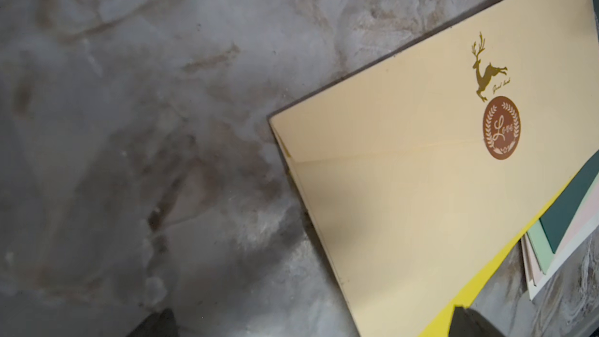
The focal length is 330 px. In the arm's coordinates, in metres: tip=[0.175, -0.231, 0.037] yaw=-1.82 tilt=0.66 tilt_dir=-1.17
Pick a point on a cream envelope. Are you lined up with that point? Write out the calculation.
Cream envelope: at (418, 202)
Spot straight below the gripper: (276, 288)
Gap right in the picture ≈ 0.069 m
Gap up in the picture ≈ 0.020 m
Picture right, in the arm's axes = (cos(yaw), sin(yaw)) = (cos(-1.82), sin(-1.82)) = (-0.247, -0.969)
Picture up, in the arm's axes = (-sin(yaw), cos(yaw)) = (0.969, -0.247)
Move = gap right × picture right + gap up × picture up = 0.069 × (-0.247, -0.969) + 0.020 × (0.969, -0.247) = (0.002, -0.072) m
Target = tip + move = (0.175, -0.231) + (0.002, -0.072) = (0.177, -0.303) m
Length of the move = √(0.002² + (-0.072)²) = 0.072 m
Lined up (within 0.02 m)? 0.072 ≥ 0.02, so no
